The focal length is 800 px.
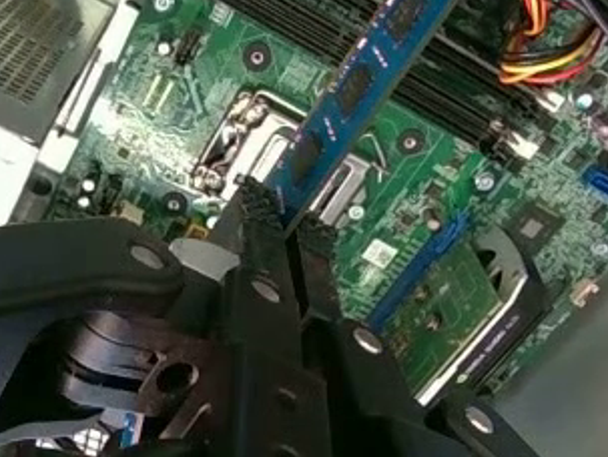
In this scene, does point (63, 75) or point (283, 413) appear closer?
point (283, 413)

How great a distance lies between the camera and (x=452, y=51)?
322 millimetres

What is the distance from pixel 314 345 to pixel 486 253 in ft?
0.729

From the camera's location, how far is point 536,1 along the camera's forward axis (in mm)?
277

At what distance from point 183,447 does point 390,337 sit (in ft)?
0.921

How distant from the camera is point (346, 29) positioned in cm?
31.7

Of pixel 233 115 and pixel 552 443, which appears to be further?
pixel 552 443

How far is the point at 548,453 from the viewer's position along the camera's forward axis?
0.368m

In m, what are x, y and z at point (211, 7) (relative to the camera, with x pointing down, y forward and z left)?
(-0.086, 0.315, 0.036)

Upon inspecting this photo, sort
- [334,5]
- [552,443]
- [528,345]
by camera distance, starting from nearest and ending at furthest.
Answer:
[334,5], [552,443], [528,345]

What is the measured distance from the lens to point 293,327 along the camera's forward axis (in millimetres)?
118

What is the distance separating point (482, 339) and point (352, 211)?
8.2 cm

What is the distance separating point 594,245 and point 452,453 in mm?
298

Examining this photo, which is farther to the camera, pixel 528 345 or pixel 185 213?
pixel 528 345

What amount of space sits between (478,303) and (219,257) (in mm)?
194

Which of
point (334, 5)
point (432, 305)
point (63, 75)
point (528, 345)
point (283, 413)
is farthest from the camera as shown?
point (528, 345)

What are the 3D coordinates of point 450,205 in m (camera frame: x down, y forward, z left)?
(-0.009, 0.361, -0.063)

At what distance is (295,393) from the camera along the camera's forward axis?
3.82 inches

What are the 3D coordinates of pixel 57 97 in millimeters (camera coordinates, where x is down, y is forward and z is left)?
(-37, 219, 69)

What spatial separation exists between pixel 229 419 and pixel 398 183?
0.276 meters

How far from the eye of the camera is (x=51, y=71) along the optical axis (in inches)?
9.16

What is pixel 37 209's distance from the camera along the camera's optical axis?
35.1 centimetres

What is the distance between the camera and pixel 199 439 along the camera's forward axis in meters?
0.089
